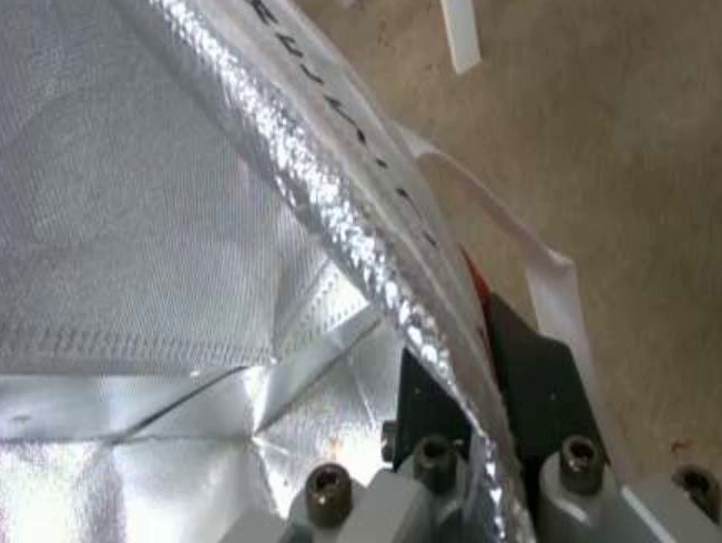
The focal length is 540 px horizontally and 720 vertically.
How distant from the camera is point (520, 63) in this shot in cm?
96.2

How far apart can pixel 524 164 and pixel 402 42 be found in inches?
15.26

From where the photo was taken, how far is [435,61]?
3.478ft

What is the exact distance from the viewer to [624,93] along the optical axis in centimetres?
83.9

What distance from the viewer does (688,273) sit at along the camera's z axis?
2.206 ft

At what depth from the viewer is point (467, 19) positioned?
953 millimetres

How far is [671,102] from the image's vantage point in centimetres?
79.4

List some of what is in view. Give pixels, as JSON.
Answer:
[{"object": "white strap handle", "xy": [551, 283]}]

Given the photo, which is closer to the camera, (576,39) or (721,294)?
(721,294)

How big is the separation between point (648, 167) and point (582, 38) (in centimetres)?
25.2

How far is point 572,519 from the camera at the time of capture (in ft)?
0.269

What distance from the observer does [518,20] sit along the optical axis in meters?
1.009

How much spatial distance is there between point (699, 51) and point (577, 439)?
3.043 ft

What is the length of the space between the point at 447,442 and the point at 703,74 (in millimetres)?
904

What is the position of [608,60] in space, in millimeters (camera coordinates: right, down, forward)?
(422, -271, 882)

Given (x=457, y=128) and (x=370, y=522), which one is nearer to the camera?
(x=370, y=522)

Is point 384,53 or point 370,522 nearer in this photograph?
point 370,522

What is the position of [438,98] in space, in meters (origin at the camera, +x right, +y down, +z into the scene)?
(0.147, -0.243, 1.013)
